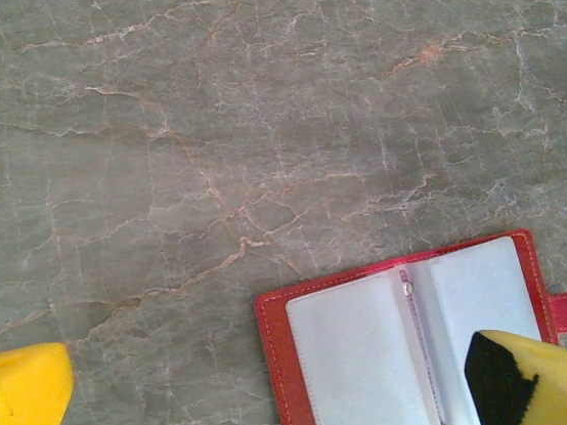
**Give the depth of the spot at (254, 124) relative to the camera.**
Looks like 20.2 centimetres.

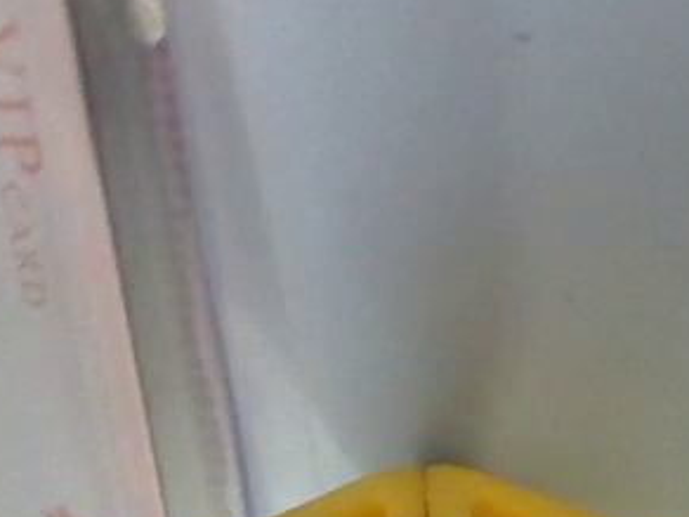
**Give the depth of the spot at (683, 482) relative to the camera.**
Looks like 8.6 centimetres.

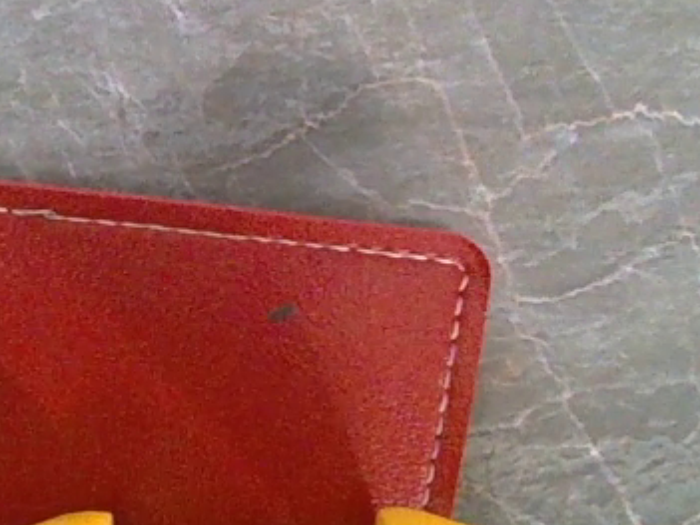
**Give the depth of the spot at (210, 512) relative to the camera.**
Looks like 9.3 centimetres.

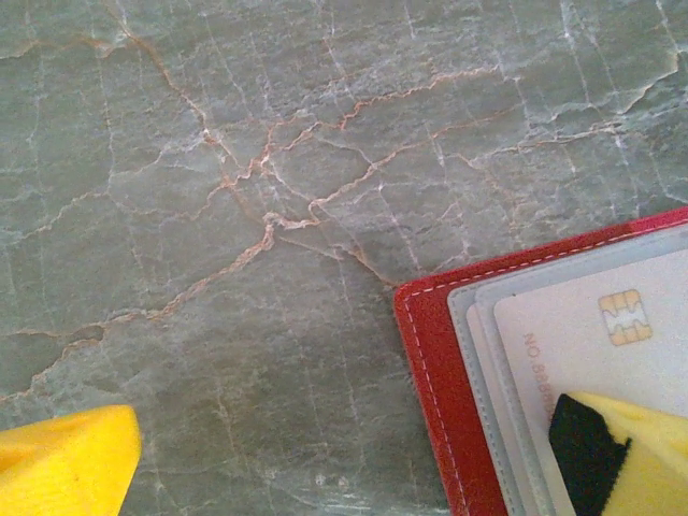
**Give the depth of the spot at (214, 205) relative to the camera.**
Looks like 11.1 centimetres.

